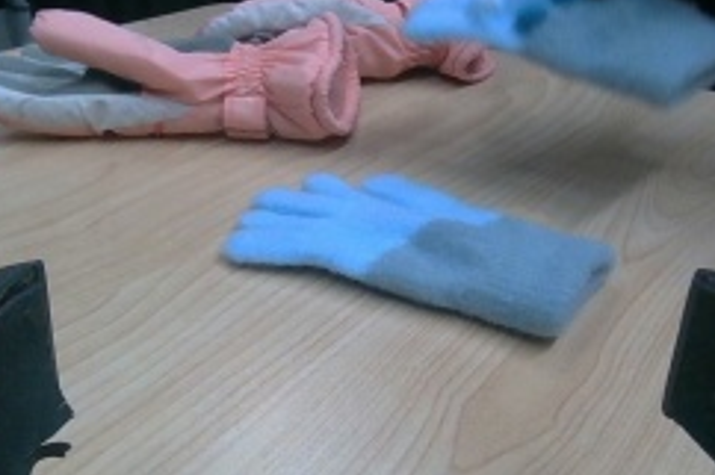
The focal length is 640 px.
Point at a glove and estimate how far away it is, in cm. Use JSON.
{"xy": [474, 261], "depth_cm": 21.6}
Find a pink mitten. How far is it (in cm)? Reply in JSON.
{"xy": [267, 13], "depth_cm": 38.6}
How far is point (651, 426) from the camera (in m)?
0.174
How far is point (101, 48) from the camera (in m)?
0.322
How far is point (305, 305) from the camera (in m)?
0.221
